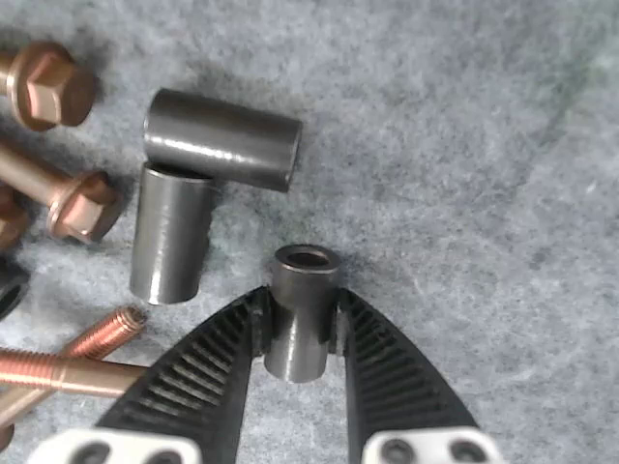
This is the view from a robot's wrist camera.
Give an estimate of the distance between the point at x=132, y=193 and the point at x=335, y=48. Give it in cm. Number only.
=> 6.7
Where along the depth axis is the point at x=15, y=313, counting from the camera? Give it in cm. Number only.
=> 14.1
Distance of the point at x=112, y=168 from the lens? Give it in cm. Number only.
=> 12.1
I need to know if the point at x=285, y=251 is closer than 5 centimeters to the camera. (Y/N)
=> N.
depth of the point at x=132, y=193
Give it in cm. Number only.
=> 12.4
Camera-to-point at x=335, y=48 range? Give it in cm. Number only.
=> 10.5
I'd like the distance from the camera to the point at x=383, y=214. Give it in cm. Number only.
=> 11.9
